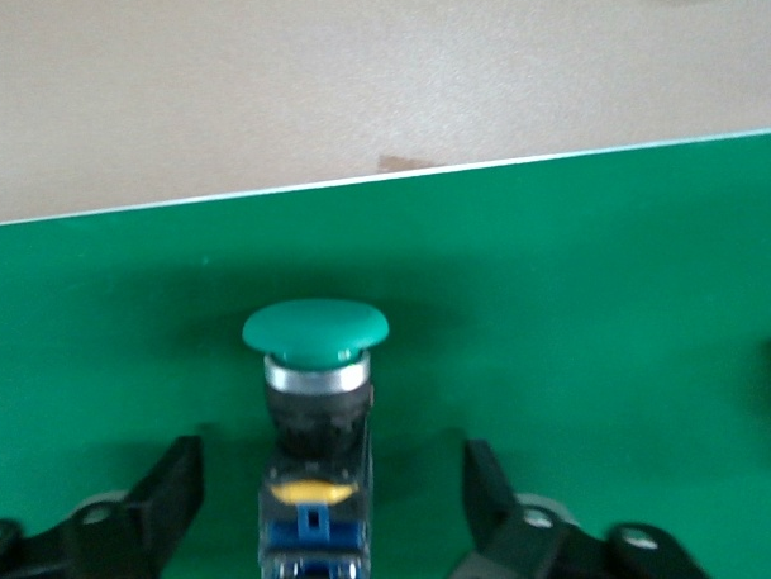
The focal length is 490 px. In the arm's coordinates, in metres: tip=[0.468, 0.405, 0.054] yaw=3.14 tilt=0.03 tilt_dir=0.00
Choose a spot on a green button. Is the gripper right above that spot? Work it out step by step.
Green button: at (317, 338)
Where the gripper would land: (336, 455)
Gap right in the picture ≈ -0.001 m
Gap up in the picture ≈ 0.047 m
Picture right, in the arm's axes = (cos(yaw), sin(yaw)) = (cos(3.14), sin(3.14)) = (-1.000, 0.002)
Picture up, in the arm's axes = (-sin(yaw), cos(yaw)) = (-0.002, -1.000)
Move = gap right * picture right + gap up * picture up = -0.001 * (-1.000, 0.002) + 0.047 * (-0.002, -1.000) = (0.001, -0.047) m
New position = tip + move = (0.468, 0.405) + (0.001, -0.047) = (0.469, 0.358) m
Length of the move = sqrt(0.001^2 + (-0.047)^2) = 0.047 m
Lined up (within 0.02 m)? 0.047 >= 0.02, so no
